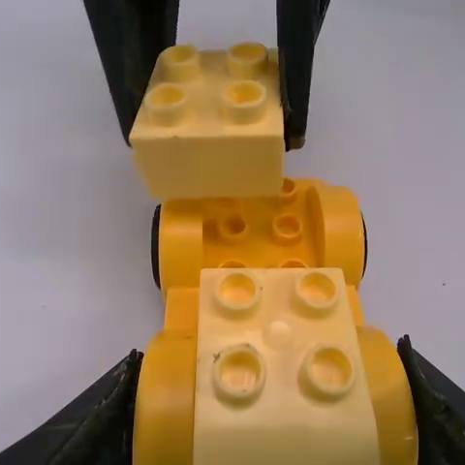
Q: If the jaws kept going straight ahead, would they pass within 3.2 cm of the yellow block located at (211,170)?
A: Nope
Q: the car located at (180,247) relative to the jaws, all three axes please
[centimetres]
A: 2.0 to the left, then 2.8 up, then 1.4 forward
Q: Lateral shift needed to align the end effector with the mounted block located at (278,335)? [centimetres]
A: 0.4 to the right
Q: on the wrist cam picture how far up or down is the mounted block located at (278,335) from where the fingers aim
[centimetres]
A: 2.4 up
